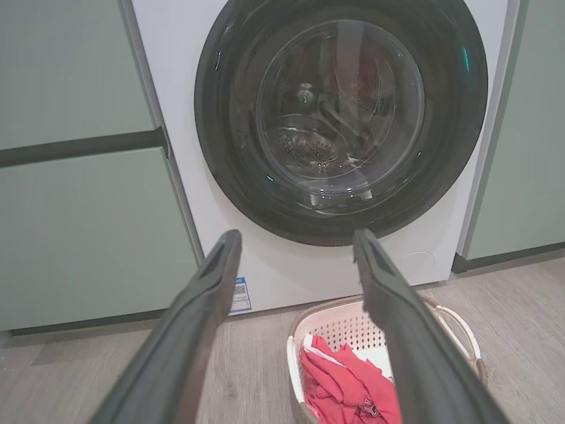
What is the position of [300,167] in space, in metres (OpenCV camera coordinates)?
(0.036, -0.089, 0.581)

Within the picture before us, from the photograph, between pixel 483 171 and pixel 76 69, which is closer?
pixel 76 69

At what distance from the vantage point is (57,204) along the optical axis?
0.561 metres

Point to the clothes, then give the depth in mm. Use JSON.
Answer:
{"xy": [343, 386], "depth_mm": 459}

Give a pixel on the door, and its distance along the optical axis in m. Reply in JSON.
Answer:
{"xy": [338, 117], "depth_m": 0.532}

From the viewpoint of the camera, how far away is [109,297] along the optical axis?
0.691m

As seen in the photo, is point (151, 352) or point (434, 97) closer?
point (151, 352)

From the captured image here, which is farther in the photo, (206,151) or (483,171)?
(483,171)

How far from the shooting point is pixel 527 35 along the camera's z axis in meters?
0.458

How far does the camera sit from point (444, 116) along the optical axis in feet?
1.565

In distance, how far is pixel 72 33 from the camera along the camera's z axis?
42.0 cm

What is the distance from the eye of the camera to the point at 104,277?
2.169 feet

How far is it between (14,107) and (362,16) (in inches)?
22.10

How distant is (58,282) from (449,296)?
938mm

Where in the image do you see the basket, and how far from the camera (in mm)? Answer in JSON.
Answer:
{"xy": [461, 330], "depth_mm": 466}

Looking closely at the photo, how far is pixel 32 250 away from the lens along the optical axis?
0.611 meters

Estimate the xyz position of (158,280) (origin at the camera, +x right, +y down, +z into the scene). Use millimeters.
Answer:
(-278, 154, 676)

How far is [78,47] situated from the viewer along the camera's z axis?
0.430 metres

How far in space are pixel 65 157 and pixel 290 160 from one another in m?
0.396

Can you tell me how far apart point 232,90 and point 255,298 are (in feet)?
1.592
